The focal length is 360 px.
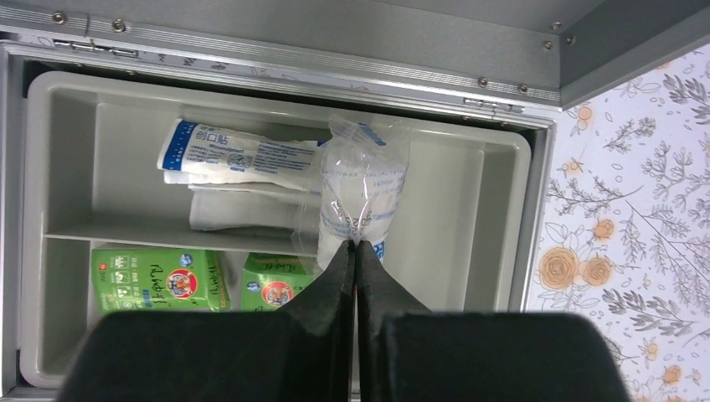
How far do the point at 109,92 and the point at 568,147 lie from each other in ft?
1.100

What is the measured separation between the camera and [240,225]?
0.194m

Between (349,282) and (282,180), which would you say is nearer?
(349,282)

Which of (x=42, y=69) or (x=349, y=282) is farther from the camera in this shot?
(x=42, y=69)

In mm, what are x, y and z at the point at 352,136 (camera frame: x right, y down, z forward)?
(-3, -27, 145)

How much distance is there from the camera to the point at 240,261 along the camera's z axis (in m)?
0.197

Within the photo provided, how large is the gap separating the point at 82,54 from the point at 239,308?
0.139 m

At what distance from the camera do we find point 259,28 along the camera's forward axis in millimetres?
156

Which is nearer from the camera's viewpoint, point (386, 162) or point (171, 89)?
point (386, 162)

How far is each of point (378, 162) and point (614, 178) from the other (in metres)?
0.295

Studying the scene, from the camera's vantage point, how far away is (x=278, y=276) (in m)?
0.175

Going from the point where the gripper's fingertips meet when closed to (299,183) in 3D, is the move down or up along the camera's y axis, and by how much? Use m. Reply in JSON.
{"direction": "up", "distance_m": 0.029}

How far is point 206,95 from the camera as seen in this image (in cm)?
16.5

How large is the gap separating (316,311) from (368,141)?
82mm

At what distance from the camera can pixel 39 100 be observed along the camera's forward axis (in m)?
0.153

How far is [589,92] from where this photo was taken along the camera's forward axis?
0.161m

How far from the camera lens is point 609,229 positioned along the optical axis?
33.1 centimetres

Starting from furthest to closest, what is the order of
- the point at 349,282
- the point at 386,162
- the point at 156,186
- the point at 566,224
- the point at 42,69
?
the point at 566,224 > the point at 156,186 > the point at 42,69 > the point at 386,162 > the point at 349,282

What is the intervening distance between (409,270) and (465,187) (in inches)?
2.43

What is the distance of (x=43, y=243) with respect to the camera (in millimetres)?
160

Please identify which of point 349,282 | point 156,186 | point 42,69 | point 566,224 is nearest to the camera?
point 349,282

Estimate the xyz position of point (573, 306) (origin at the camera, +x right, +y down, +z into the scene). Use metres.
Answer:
(0.200, 0.094, 0.333)

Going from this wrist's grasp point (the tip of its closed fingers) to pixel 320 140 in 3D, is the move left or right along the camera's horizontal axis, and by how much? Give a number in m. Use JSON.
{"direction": "left", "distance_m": 0.020}

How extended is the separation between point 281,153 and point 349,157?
6.5 cm

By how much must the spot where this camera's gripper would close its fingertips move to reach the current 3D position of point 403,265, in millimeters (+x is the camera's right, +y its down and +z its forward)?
(29, 19, 74)

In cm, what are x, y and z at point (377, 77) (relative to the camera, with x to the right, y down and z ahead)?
(0.9, -5.8, 16.5)

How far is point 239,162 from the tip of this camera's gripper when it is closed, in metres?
0.078
